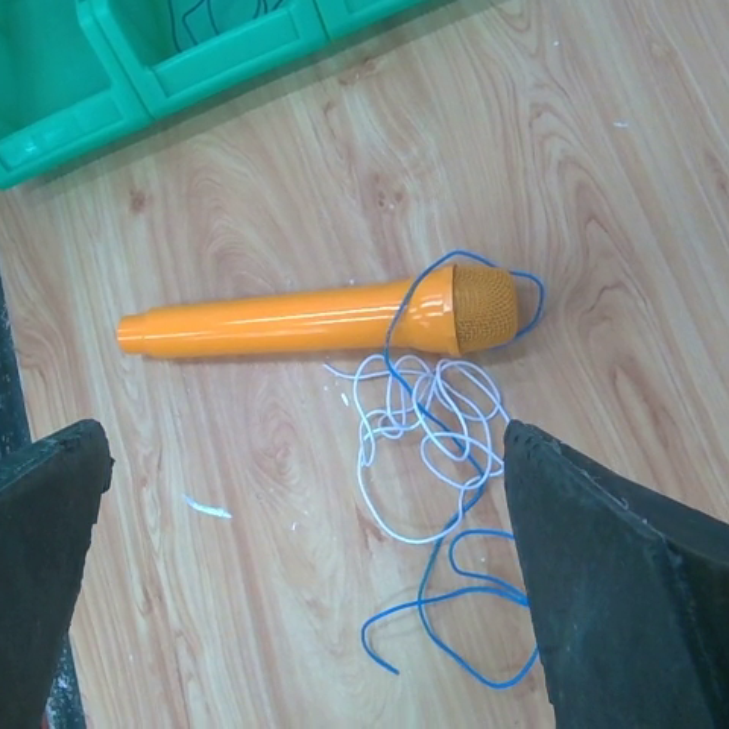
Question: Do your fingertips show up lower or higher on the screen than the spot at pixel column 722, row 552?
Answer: Higher

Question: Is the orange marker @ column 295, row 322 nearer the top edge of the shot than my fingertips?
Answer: Yes

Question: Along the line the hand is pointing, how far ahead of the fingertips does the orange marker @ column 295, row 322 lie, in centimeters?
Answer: 16.5 cm

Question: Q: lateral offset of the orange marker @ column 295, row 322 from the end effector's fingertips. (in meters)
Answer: Left: 0.011 m

